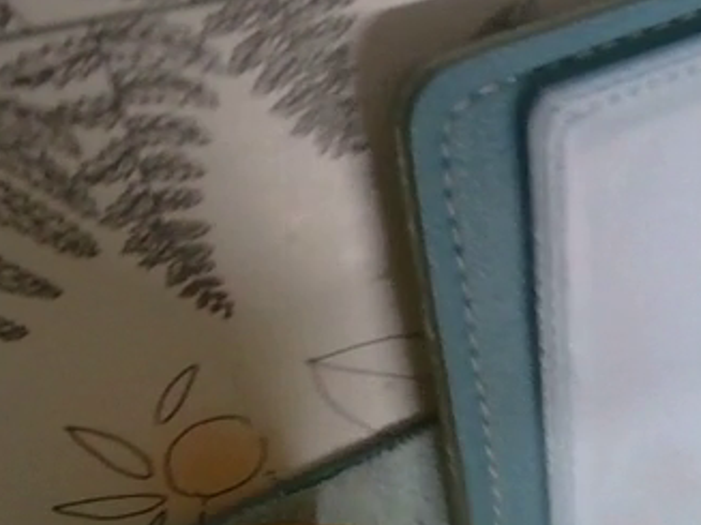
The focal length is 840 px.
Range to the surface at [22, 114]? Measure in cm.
6.4
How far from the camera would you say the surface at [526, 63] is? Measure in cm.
7.5
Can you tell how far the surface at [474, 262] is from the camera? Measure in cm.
8.1
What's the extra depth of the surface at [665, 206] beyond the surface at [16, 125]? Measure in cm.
2.1
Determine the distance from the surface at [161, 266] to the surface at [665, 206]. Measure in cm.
4.9
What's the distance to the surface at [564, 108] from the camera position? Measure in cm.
7.6
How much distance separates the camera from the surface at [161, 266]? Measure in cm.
7.4
